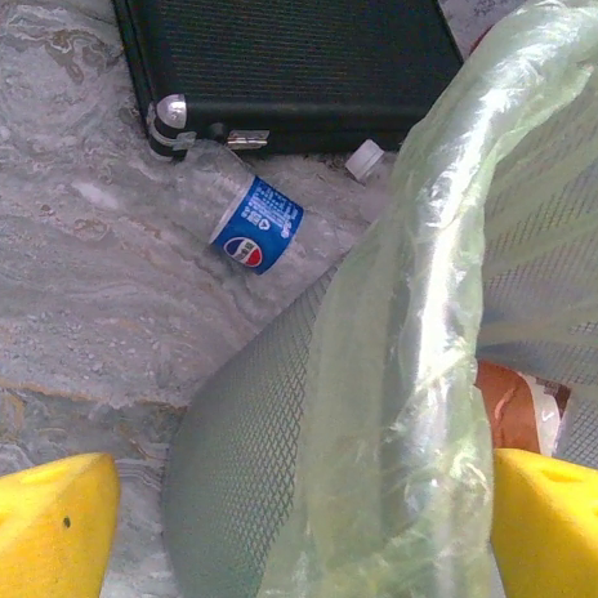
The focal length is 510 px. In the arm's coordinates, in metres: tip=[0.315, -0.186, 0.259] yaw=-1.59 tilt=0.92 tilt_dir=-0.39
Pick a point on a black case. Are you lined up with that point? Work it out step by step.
Black case: at (277, 66)
Spot straight below the gripper: (298, 479)
Gap right in the picture: about 0.062 m, ignoring height (the point only appears left of the landing spot because of the viewpoint)
Gap up in the picture: about 0.288 m
Picture right, in the arm's axes = (cos(yaw), sin(yaw)) = (cos(-1.59), sin(-1.59)) = (-0.019, -1.000)
Picture up, in the arm's axes = (-sin(yaw), cos(yaw)) = (1.000, -0.019)
Move = gap right * picture right + gap up * picture up = 0.062 * (-0.019, -1.000) + 0.288 * (1.000, -0.019) = (0.287, -0.067) m
Goal = tip + move = (0.315, -0.186) + (0.287, -0.067) = (0.602, -0.253) m
Length of the move = sqrt(0.287^2 + (-0.067)^2) = 0.295 m
Lined up (within 0.02 m)? 0.295 >= 0.02, so no
